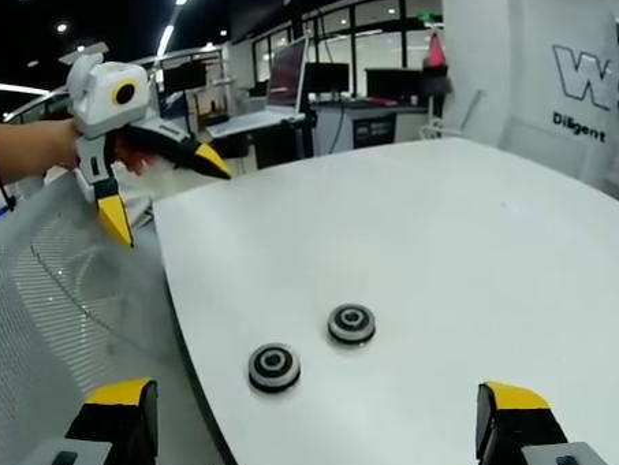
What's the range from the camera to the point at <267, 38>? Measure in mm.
3830 millimeters.
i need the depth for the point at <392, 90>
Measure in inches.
96 inches.
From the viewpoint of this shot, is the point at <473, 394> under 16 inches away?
Yep.
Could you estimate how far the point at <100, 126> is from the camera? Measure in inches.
8 inches.
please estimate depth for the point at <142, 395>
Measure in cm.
9 centimeters.
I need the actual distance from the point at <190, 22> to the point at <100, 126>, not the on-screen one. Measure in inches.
167 inches.
